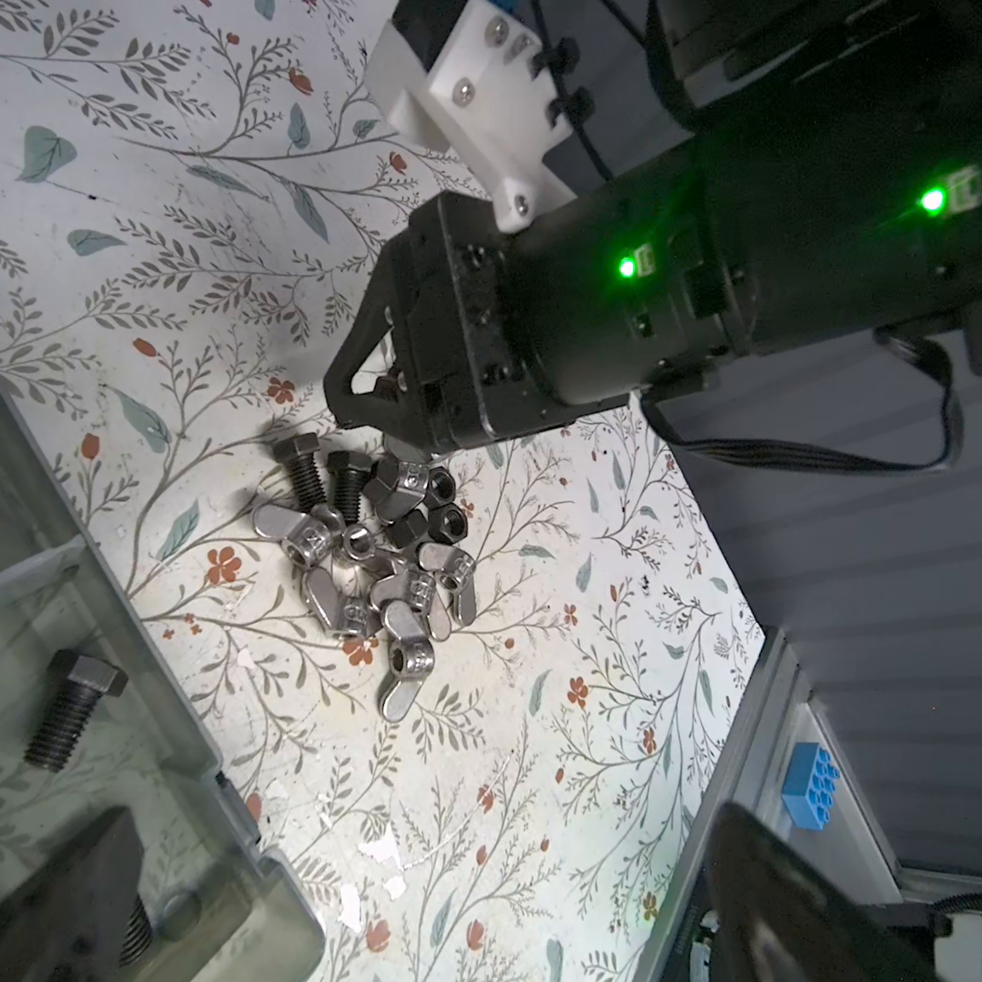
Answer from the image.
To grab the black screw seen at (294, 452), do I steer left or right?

left

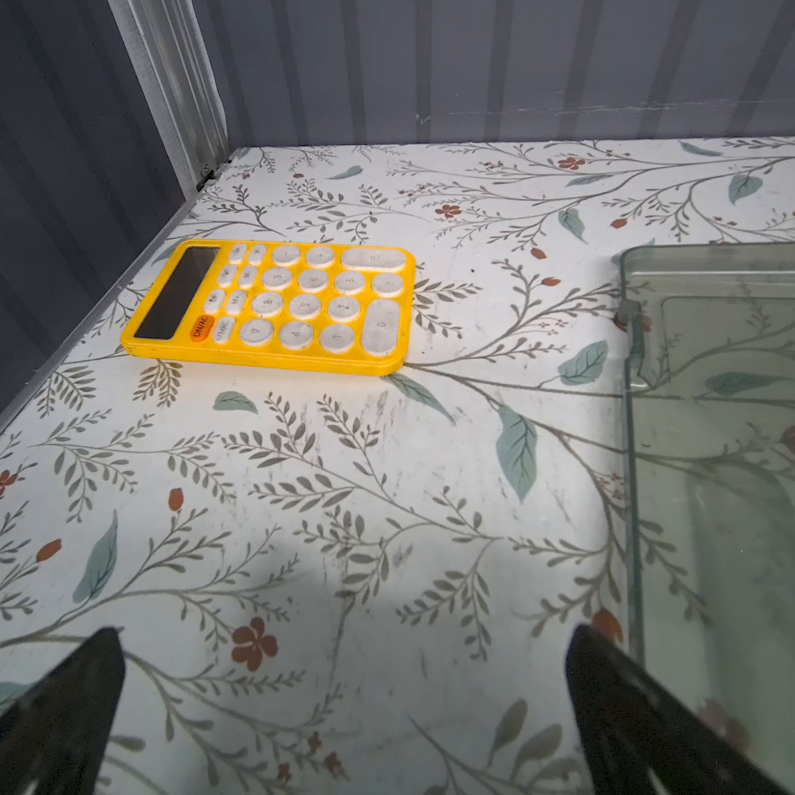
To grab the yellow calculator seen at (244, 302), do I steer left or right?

left

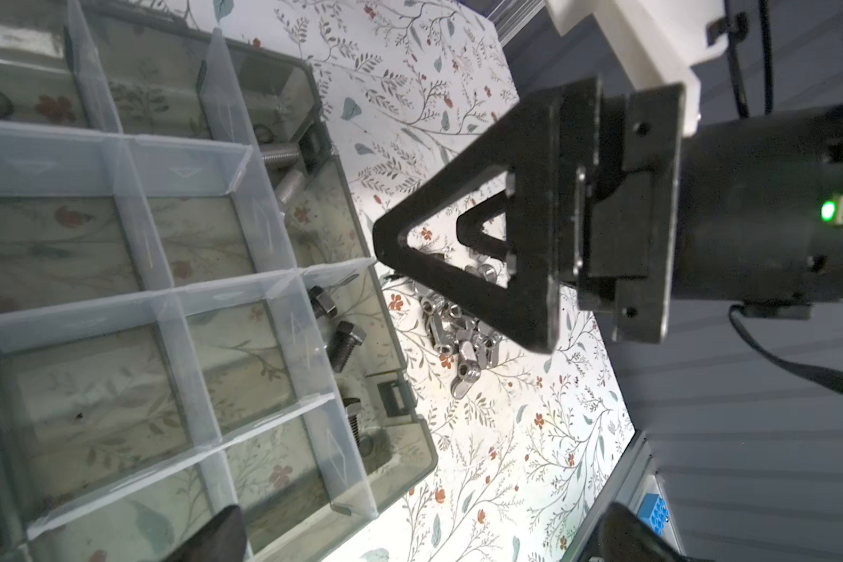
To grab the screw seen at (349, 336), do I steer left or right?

left

